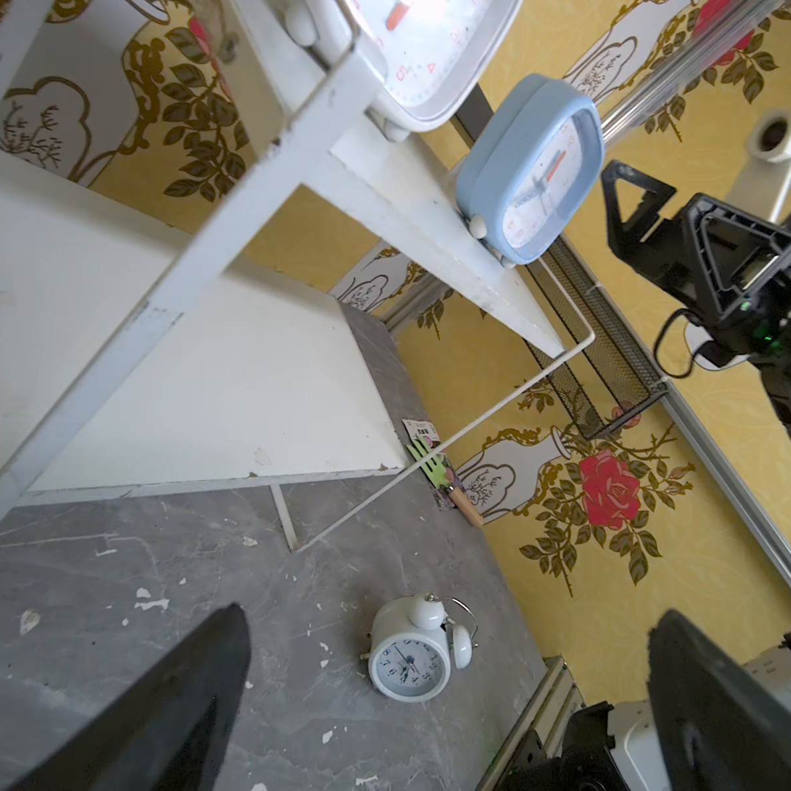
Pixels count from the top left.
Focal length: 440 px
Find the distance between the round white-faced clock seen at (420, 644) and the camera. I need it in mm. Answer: About 432 mm
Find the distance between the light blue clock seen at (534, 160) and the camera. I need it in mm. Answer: About 239 mm
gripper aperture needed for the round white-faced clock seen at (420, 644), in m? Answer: About 0.098 m
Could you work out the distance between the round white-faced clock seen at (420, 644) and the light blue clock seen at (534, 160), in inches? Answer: About 16.1 in
